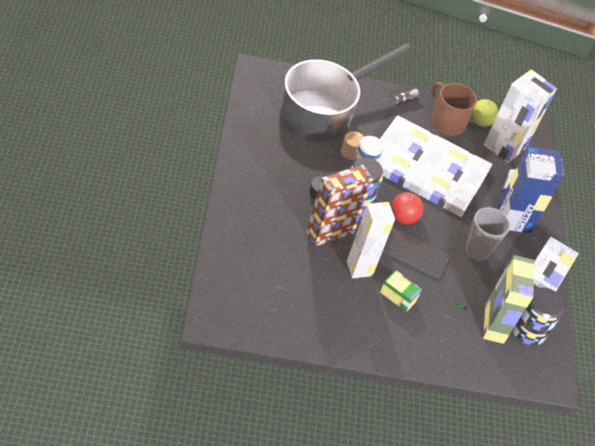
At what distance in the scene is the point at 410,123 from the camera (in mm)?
2305

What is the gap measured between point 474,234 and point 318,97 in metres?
0.524

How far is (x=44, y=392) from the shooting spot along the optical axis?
8.376 feet

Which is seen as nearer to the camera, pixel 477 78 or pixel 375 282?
pixel 375 282

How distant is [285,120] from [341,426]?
871 millimetres

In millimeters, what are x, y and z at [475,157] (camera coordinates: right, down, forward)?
(407, -149, 2272)

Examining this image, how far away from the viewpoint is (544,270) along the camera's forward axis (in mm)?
2033

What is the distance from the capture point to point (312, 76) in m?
2.311

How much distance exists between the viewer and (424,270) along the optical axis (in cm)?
206.7

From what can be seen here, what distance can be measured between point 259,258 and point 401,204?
0.329m

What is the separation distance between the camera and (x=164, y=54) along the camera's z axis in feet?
11.107

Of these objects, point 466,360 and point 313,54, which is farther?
point 313,54

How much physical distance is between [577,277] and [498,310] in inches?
49.34

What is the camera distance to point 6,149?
3021 mm

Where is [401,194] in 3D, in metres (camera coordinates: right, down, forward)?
(0.224, -0.061, 2.126)

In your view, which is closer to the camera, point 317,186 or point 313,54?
point 317,186

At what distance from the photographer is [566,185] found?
3.321m

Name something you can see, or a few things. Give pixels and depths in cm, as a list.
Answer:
- pot (325, 97): 234.0 cm
- box (531, 187): 207.1 cm
